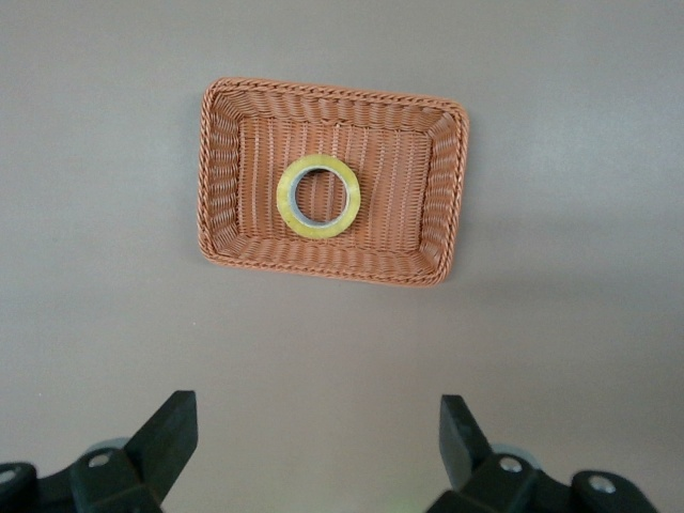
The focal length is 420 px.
- If the tape and the basket at (x=331, y=92) were each packed in a box cut exactly to size, which box would the basket at (x=331, y=92) go into, the bigger box or the smaller box?
A) the bigger box B) the smaller box
- A
- Two boxes are each made to snugly fit one item, the tape or the basket at (x=331, y=92). Which box is made for the basket at (x=331, y=92), the smaller box or the bigger box?
A) the smaller box B) the bigger box
- B
